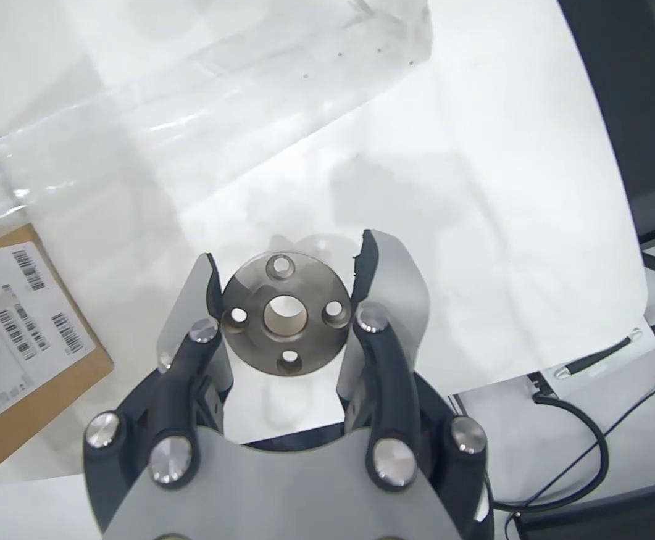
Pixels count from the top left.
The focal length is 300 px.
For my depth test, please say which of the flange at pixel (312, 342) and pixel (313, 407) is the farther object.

pixel (313, 407)

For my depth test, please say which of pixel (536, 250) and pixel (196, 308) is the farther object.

pixel (536, 250)

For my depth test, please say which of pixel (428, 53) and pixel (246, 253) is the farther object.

pixel (246, 253)

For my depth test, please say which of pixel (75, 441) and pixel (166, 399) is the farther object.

pixel (75, 441)

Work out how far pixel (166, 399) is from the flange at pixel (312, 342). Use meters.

0.055 m

